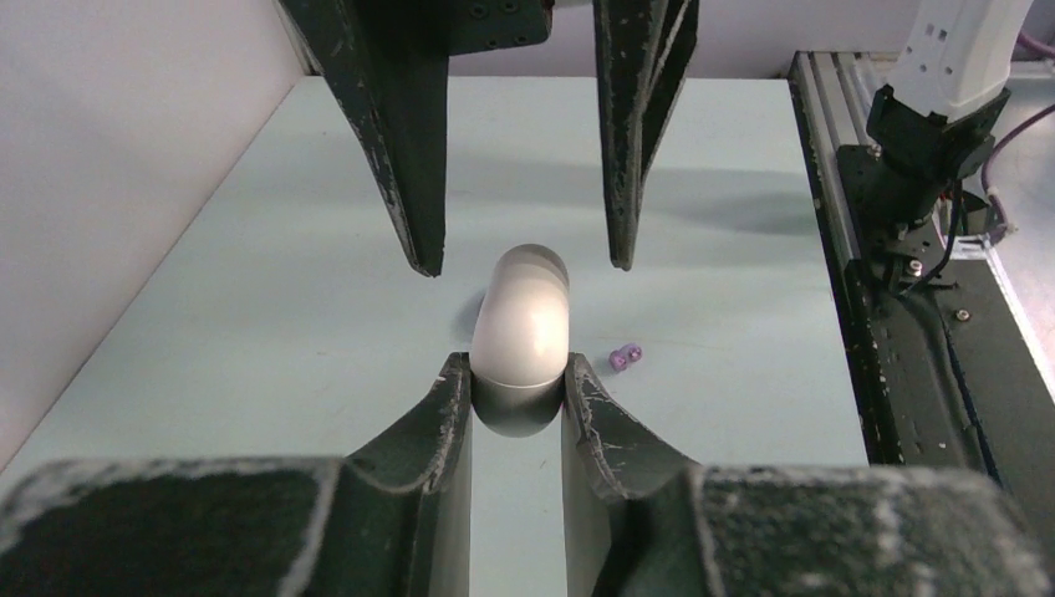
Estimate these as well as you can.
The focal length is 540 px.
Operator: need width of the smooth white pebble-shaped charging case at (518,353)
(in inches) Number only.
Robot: 0.9
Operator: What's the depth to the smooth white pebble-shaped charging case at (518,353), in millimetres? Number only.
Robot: 125
